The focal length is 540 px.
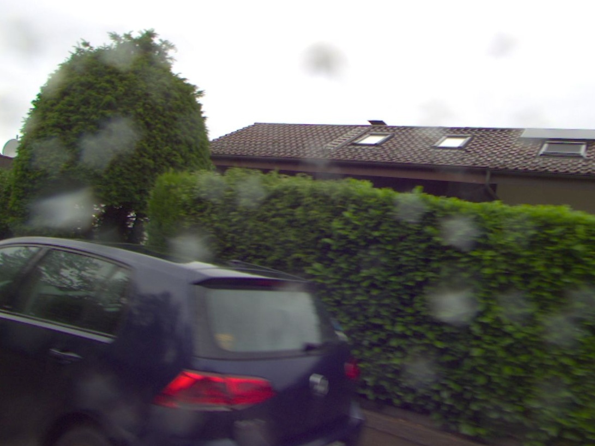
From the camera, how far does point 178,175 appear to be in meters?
7.37

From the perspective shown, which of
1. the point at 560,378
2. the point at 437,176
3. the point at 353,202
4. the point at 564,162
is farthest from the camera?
the point at 437,176

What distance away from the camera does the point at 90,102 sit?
8543 mm

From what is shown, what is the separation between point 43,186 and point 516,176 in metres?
9.54

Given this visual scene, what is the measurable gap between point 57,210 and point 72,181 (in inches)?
19.1

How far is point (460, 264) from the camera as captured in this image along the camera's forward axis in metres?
4.72

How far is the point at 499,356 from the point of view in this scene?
4400 millimetres

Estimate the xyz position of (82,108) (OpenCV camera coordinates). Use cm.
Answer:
(-329, -168, 850)

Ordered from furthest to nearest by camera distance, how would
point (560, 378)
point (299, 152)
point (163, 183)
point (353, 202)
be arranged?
1. point (299, 152)
2. point (163, 183)
3. point (353, 202)
4. point (560, 378)

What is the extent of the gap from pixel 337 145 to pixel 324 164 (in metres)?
1.54

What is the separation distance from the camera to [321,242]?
223 inches

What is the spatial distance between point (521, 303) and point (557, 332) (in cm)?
36

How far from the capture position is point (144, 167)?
8543 mm

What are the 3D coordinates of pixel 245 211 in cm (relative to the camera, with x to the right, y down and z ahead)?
(-60, -12, 628)

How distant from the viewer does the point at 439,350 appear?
4.80m

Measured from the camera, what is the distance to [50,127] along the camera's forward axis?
8533 mm

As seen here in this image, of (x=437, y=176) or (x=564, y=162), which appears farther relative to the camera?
(x=437, y=176)

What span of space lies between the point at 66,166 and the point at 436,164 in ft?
26.9

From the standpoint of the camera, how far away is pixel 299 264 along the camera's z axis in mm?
5791

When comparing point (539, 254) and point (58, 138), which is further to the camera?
point (58, 138)

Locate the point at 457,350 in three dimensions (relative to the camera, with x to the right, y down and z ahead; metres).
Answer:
(1.42, 1.09, 4.68)

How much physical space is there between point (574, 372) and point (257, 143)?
13.7 metres

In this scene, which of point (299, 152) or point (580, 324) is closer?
point (580, 324)
